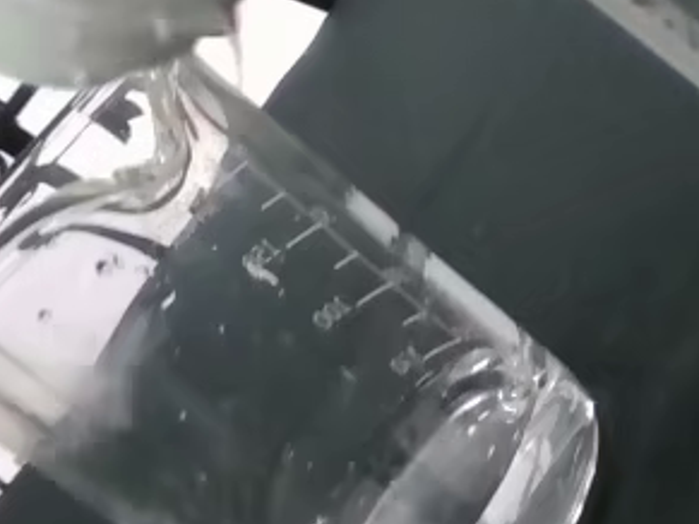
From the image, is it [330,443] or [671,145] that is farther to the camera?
[671,145]

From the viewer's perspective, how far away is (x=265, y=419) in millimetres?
220

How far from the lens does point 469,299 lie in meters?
0.240

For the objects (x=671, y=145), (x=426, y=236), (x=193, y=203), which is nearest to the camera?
(x=193, y=203)

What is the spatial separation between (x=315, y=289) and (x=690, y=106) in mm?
121

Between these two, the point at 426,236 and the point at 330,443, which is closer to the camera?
the point at 330,443

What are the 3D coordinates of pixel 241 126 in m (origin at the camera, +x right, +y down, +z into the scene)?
(-0.016, -0.020, 0.217)

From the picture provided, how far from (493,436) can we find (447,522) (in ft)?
0.050

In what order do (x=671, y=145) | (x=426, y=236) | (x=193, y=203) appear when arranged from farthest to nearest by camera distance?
(x=426, y=236)
(x=671, y=145)
(x=193, y=203)

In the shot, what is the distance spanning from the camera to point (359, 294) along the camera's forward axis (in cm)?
22.4

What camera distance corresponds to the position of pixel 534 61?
0.407 meters

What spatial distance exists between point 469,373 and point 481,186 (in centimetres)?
14.8

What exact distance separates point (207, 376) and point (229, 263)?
1.7 centimetres

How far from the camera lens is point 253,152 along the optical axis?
0.216 m

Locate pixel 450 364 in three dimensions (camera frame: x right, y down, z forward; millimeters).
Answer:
(16, 16, 231)

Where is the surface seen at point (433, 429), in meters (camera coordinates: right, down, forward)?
(0.013, 0.026, 0.228)

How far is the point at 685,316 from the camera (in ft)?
0.816

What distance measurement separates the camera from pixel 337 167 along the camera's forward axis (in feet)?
1.626

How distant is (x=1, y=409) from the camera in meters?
0.214

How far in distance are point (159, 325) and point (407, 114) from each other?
10.68 inches

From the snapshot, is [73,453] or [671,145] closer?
[73,453]

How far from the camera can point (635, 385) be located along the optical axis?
9.71 inches

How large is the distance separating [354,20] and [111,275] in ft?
1.455
